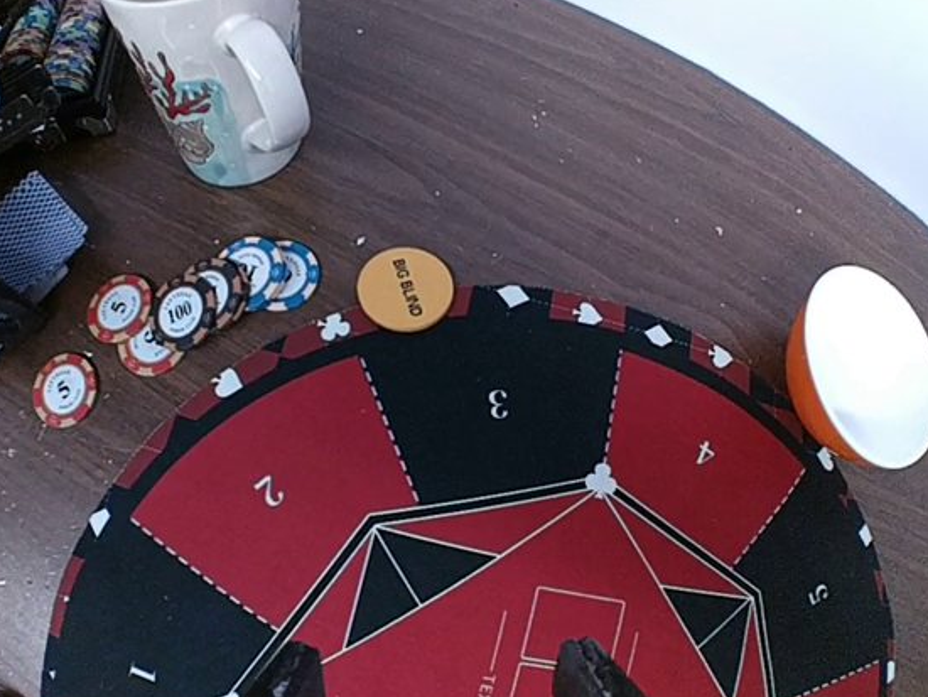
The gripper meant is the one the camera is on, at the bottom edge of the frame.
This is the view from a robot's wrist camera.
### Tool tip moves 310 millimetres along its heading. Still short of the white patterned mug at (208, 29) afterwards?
No

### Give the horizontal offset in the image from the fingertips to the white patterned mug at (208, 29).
91 millimetres left

